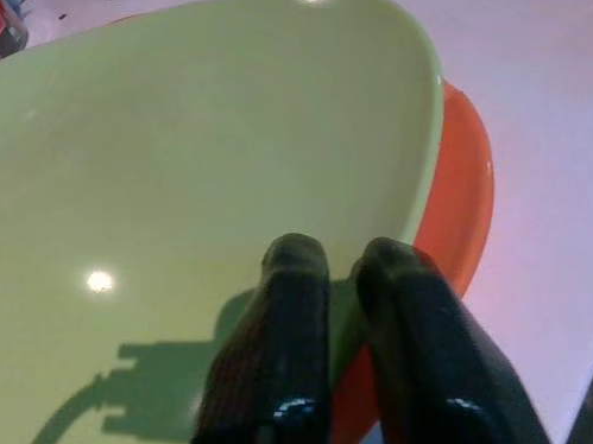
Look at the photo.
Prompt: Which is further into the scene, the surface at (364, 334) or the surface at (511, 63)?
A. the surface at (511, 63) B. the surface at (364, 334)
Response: A.

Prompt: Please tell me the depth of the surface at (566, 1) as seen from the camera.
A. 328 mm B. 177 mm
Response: B.

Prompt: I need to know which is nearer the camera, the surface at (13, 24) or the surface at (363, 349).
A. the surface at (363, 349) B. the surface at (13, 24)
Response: A.

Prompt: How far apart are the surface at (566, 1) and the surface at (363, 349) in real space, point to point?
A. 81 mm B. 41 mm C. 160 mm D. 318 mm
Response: C.

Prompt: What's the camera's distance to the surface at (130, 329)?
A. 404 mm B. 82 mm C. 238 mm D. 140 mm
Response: D.

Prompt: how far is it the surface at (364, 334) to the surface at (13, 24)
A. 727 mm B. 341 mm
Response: B.

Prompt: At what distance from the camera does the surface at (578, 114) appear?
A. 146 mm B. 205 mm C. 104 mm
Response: A.

